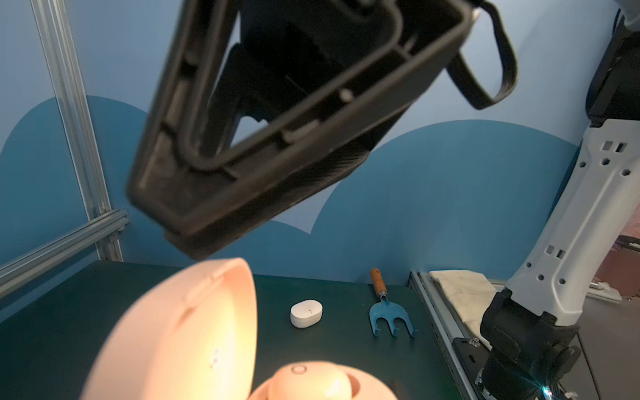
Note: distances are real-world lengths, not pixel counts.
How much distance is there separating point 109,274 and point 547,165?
3.018ft

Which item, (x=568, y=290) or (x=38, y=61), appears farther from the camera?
(x=38, y=61)

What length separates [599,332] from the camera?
527 mm

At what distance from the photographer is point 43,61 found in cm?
52.2

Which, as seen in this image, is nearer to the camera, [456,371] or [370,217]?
[456,371]

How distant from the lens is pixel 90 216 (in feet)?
1.99

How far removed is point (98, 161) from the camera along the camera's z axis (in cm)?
59.6

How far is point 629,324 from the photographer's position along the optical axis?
0.56m

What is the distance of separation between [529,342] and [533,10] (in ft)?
1.64

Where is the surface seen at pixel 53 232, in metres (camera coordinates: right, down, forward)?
(-0.504, 0.058, 0.528)

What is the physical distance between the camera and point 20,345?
15.45 inches

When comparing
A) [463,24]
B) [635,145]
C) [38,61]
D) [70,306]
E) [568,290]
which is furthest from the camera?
[38,61]

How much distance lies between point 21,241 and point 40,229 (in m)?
0.04

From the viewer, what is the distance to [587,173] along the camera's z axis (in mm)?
292

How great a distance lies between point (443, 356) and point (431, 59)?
49.4 centimetres

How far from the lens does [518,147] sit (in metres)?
0.59

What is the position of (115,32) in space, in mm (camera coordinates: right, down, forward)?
(-361, -272, 536)

